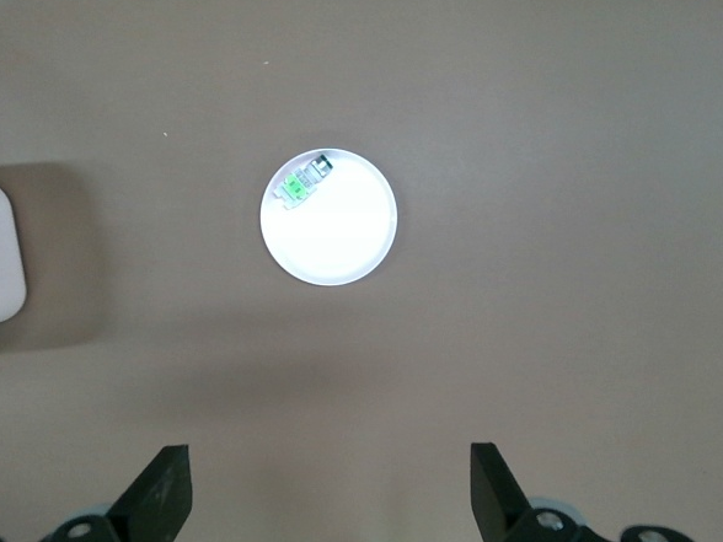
1. Let me check the distance from the silver-and-green switch at pixel <303, 182> to the pink plate at pixel <328, 219>. (in cm) Number only.
6.2
2. In three-dimensional space, how far apart are the spot at <280, 406> and the spot at <351, 374>, in cm? Number only.
11.3
3. In the actual world, the spot at <194, 257> is how far from the spot at <483, 359>, in cm? Number only.
43.8
4. How far off is the pink plate at pixel <328, 219> from whoever took this picture, in cm? Number only.
65.9
5. Camera-to-spot at <483, 359> range, in cm? Number only.
68.9
6. Tell me how far into the scene the silver-and-green switch at pixel <303, 182> sits, measured from the camera. (in cm) Number only.
63.2
7. Tell me if the spot at <487, 162> is beyond 100 cm from the camera.
No.
8. Checking: how far is the spot at <194, 257> from my camera right now, in cm? Number only.
66.7
